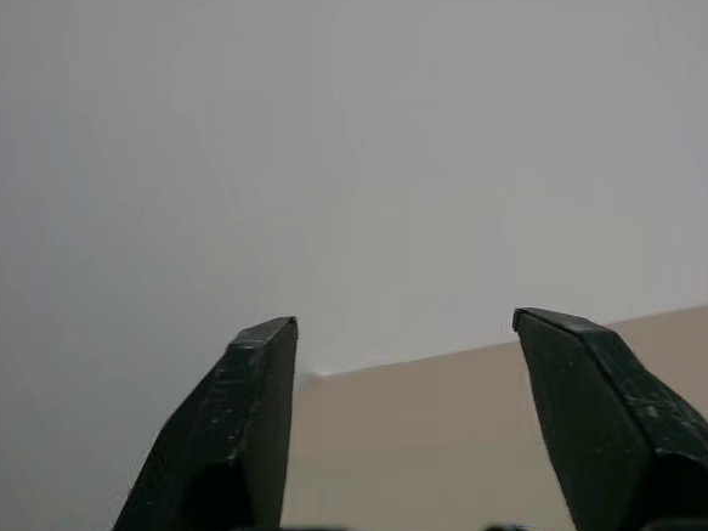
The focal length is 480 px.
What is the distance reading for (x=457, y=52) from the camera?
1.634 feet

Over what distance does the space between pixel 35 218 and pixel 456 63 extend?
697mm

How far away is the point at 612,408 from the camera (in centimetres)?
6.5

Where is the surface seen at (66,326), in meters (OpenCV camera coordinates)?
(-0.469, 0.099, 0.775)

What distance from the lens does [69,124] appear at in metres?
0.769

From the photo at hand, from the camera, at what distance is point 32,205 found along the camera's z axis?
781mm

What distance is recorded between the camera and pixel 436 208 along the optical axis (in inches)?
21.43

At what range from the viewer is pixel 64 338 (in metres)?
0.779

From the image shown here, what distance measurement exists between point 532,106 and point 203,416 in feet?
1.646

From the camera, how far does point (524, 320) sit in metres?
0.098

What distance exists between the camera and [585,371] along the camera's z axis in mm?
72

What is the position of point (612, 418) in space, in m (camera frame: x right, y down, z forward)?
(0.036, 0.021, 0.065)

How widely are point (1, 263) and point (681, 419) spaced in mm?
965

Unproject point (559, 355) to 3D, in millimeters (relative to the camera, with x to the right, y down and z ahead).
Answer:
(35, 16, 82)

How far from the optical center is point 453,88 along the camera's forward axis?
1.664 feet
